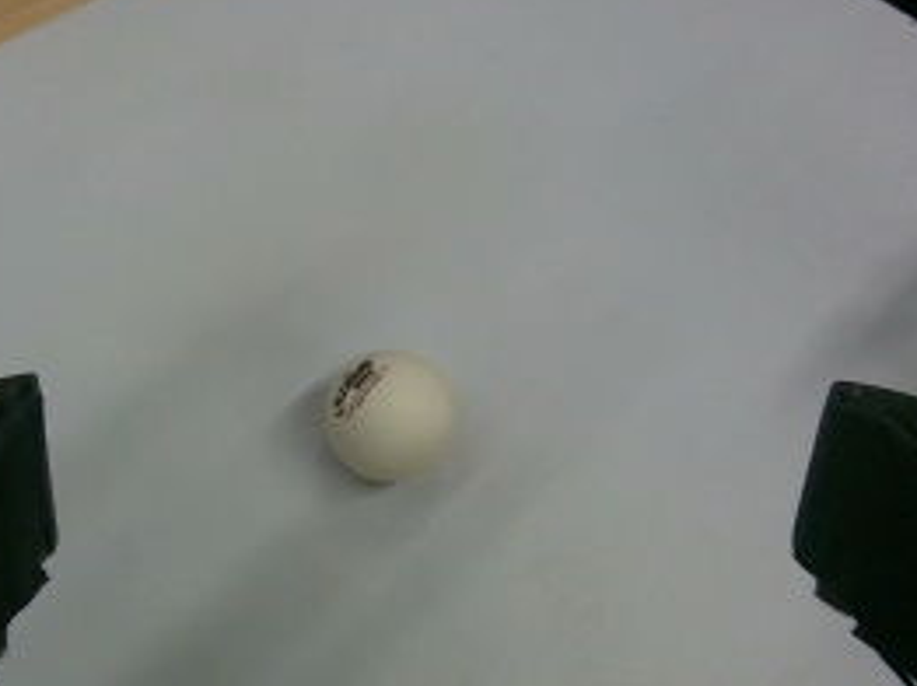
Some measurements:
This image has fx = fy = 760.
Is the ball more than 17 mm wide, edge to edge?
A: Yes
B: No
A

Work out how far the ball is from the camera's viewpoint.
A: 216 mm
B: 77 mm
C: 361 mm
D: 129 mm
A

